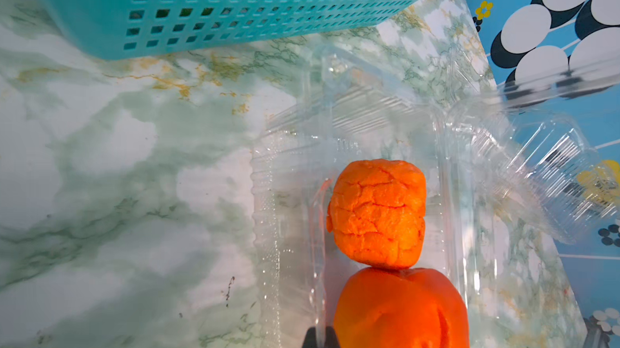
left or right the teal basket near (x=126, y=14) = Left
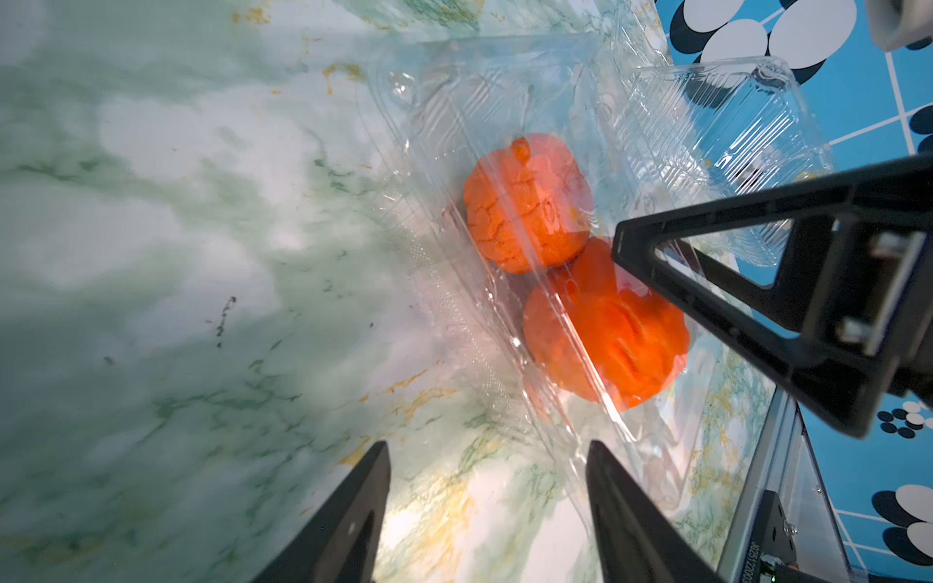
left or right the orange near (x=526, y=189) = Right
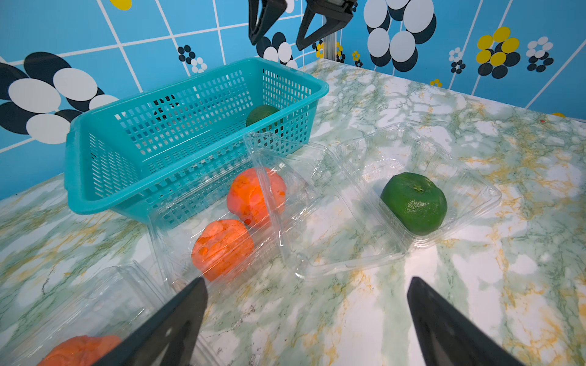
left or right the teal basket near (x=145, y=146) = Left
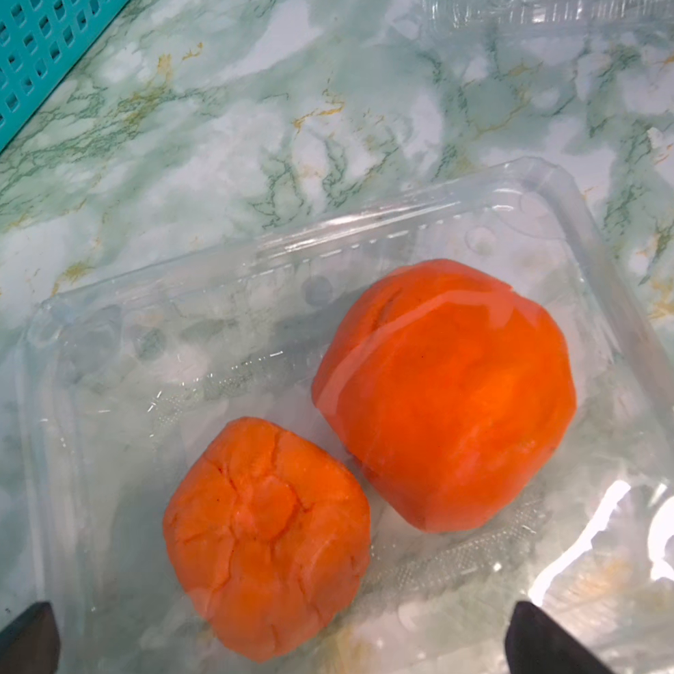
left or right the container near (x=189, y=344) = Left
